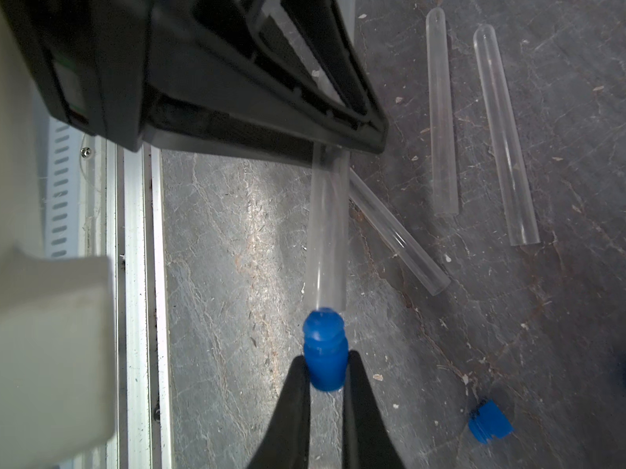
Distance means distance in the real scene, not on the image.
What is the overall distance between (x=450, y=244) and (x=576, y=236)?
7.5cm

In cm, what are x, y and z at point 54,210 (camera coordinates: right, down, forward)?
(-25.0, -2.2, 26.1)

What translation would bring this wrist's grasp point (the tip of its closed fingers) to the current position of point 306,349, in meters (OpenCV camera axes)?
(-0.005, -0.013, -0.010)

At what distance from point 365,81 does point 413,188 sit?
10.8cm

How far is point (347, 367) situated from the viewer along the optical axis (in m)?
0.091

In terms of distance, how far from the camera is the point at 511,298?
16.6 cm

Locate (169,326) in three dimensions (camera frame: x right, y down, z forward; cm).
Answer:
(-11.5, 6.9, 21.7)

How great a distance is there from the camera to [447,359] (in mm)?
170

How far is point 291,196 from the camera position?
208mm

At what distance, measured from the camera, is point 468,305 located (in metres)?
0.171

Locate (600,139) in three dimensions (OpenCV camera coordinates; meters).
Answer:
(0.190, -0.059, 0.166)

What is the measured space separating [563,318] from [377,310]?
0.367ft

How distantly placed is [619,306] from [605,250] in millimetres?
32

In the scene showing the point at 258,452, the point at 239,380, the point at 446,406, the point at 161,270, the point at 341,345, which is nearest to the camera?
the point at 258,452

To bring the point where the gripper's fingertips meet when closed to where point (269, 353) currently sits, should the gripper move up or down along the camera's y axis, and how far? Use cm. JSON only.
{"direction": "down", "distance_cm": 3.3}

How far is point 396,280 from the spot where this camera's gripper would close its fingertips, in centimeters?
10.4

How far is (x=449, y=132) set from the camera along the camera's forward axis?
18.6 cm

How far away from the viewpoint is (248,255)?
0.689 ft

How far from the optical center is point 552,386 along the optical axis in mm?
156

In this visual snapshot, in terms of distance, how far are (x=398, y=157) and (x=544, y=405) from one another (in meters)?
0.171

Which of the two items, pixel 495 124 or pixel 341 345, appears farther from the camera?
pixel 495 124

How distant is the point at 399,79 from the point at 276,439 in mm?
224

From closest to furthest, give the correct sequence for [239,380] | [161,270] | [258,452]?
[258,452]
[239,380]
[161,270]

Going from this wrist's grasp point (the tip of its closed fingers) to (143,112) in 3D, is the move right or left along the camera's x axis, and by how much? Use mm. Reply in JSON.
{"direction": "left", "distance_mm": 53}

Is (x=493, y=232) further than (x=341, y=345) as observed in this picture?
Yes

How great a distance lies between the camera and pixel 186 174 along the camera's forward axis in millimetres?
234

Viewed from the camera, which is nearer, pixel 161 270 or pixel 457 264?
pixel 457 264
